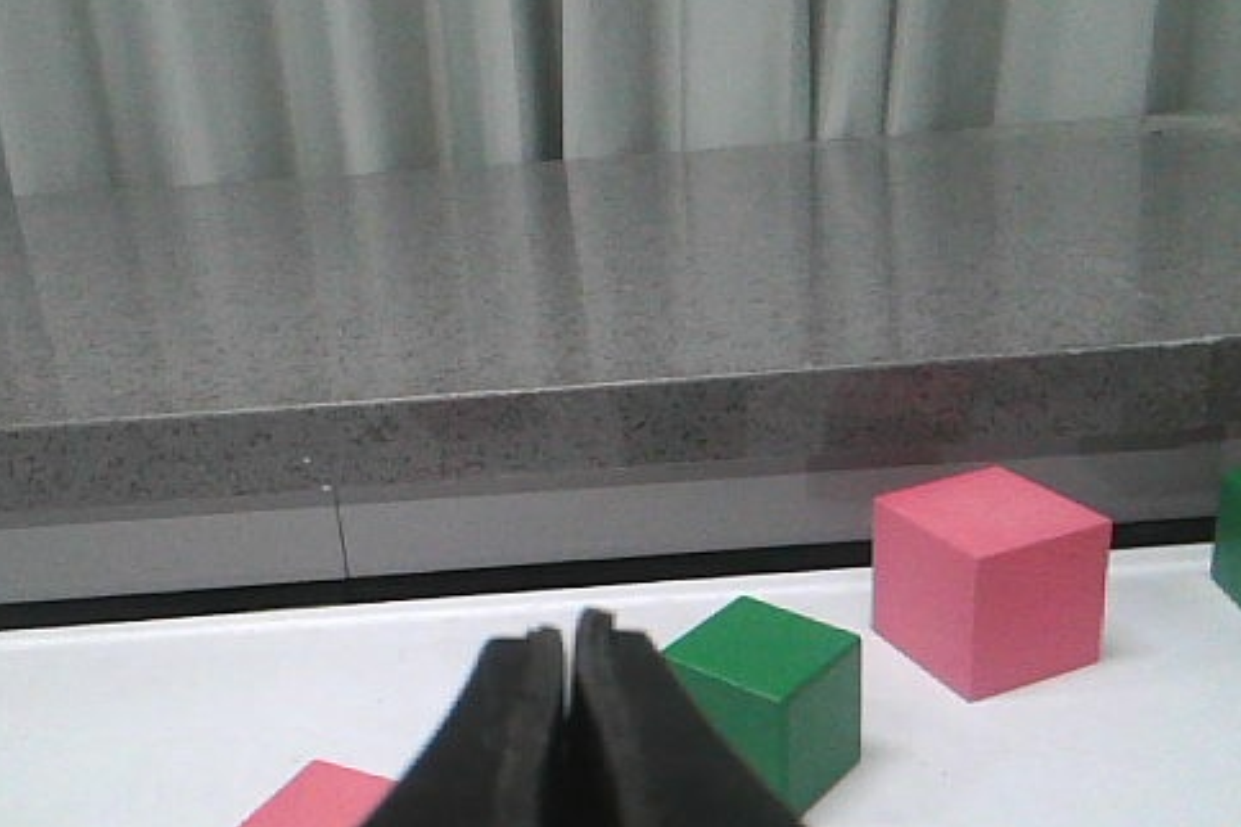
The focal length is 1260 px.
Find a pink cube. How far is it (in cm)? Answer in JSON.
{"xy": [987, 568], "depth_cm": 43.9}
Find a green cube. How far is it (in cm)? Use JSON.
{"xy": [772, 674], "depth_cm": 39.7}
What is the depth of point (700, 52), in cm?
109.5
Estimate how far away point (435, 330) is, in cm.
63.0
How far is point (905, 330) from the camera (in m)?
0.562
